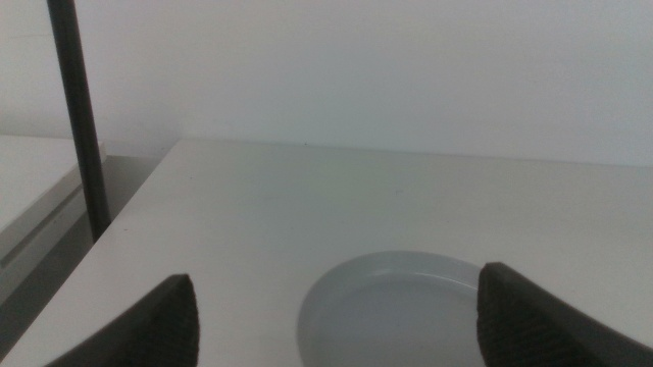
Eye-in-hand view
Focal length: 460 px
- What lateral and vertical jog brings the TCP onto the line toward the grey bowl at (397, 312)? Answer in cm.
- The offset is 5.1 centimetres right and 14.8 centimetres down.
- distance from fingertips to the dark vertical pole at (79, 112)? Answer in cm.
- 35.9 centimetres in a straight line.
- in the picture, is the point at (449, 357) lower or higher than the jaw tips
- The point at (449, 357) is lower in the picture.
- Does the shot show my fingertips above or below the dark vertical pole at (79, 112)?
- The fingertips appear below the dark vertical pole at (79, 112) in the shot.
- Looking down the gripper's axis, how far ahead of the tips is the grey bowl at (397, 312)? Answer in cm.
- Around 19.7 centimetres forward.
